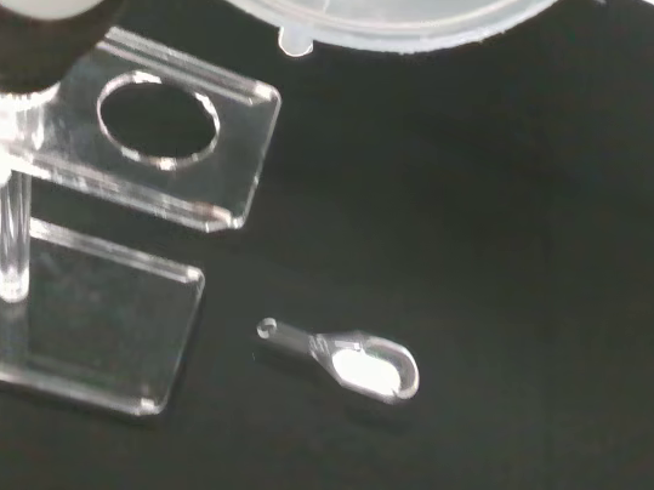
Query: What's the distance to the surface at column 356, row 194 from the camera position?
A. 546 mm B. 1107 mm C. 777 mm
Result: A
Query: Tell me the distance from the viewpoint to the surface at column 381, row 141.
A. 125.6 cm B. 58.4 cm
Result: B
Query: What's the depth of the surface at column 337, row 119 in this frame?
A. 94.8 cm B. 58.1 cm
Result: B
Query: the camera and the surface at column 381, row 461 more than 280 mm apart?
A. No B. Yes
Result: B
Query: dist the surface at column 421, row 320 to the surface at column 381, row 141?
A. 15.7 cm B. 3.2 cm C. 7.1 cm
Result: A
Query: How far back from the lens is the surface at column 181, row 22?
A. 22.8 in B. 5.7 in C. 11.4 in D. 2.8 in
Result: A
